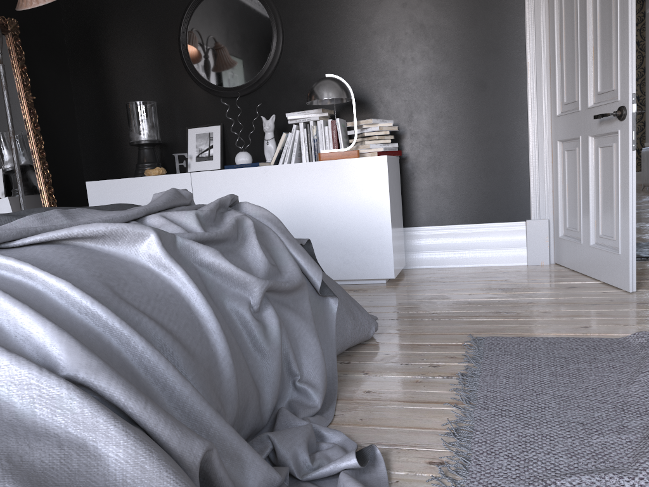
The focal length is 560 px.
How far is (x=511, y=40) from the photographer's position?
13.2 feet

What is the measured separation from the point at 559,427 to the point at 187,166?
152 inches

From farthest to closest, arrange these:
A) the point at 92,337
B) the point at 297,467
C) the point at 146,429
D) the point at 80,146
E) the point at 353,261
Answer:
the point at 80,146
the point at 353,261
the point at 297,467
the point at 92,337
the point at 146,429

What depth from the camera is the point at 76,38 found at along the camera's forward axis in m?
4.99

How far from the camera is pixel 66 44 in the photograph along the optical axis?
502cm

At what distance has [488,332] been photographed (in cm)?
262

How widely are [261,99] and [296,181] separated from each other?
106 cm

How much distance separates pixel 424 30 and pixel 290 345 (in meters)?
3.16

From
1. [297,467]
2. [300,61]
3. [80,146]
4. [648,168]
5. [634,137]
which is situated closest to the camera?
[297,467]

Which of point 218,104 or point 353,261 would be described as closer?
point 353,261

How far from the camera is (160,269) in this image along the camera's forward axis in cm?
156

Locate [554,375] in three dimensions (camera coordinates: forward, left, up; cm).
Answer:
(203, -83, -43)

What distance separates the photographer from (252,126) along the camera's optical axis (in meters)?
4.67

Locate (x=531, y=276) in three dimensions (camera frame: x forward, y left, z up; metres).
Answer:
(3.80, -1.40, -0.14)

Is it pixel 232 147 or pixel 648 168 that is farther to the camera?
pixel 648 168

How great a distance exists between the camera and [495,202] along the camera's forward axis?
4.24 meters

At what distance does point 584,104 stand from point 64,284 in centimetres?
332

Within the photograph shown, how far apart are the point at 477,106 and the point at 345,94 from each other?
3.47ft

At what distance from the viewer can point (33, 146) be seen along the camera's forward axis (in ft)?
14.6

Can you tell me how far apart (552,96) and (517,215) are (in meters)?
0.87

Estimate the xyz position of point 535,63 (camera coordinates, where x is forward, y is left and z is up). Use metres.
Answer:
(3.99, -1.50, 1.36)

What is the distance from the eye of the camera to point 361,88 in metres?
4.38

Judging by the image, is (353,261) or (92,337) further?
(353,261)
